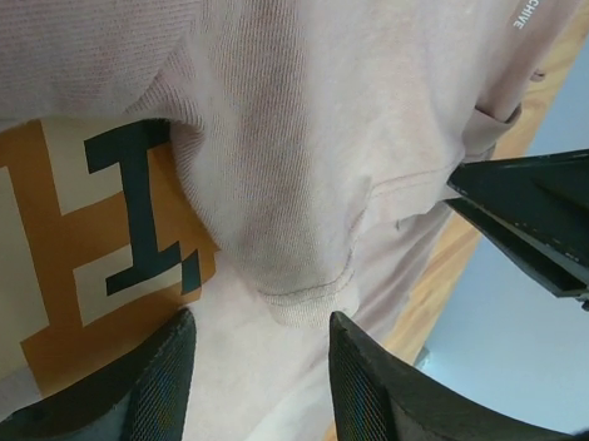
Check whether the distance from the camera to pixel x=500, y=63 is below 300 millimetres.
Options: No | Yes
Yes
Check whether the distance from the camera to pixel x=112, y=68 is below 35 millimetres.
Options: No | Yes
No
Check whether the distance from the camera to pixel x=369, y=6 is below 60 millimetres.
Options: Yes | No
No
